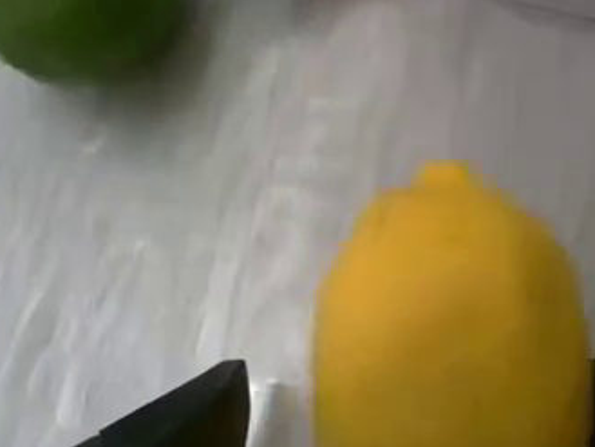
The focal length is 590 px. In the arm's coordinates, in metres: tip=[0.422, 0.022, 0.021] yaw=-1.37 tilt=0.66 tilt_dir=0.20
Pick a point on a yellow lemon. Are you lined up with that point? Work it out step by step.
Yellow lemon: pixel (453, 364)
Going straight down, the gripper lands at: (412, 390)
Error right in the image ≈ 0.004 m
Error up in the image ≈ -0.001 m
Image right, in the arm's axes = (cos(yaw), sin(yaw)) = (cos(-1.37), sin(-1.37)) = (0.199, -0.980)
Image up, in the arm's axes = (-sin(yaw), cos(yaw)) = (0.980, 0.199)
Move = error right × image right + error up × image up = 0.004 × (0.199, -0.980) + (-0.001) × (0.980, 0.199) = (0.000, -0.004) m
New position = tip + move = (0.422, 0.022) + (0.000, -0.004) = (0.422, 0.018) m
Distance to move = √(0.000² + (-0.004)²) = 0.004 m
Lined up (within 0.02 m)? 0.004 < 0.02, so yes
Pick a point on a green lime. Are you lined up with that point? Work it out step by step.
Green lime: pixel (71, 9)
Going straight down, the gripper lands at: (412, 390)
Error right in the image ≈ -0.069 m
Error up in the image ≈ 0.077 m
Image right, in the arm's axes = (cos(yaw), sin(yaw)) = (cos(-1.37), sin(-1.37)) = (0.199, -0.980)
Image up, in the arm's axes = (-sin(yaw), cos(yaw)) = (0.980, 0.199)
Move = error right × image right + error up × image up = -0.069 × (0.199, -0.980) + 0.077 × (0.980, 0.199) = (0.062, 0.083) m
New position = tip + move = (0.422, 0.022) + (0.062, 0.083) = (0.484, 0.105) m
Distance to move = √(0.062² + 0.083²) = 0.104 m
Lined up (within 0.02 m)? 0.104 ≥ 0.02, so no
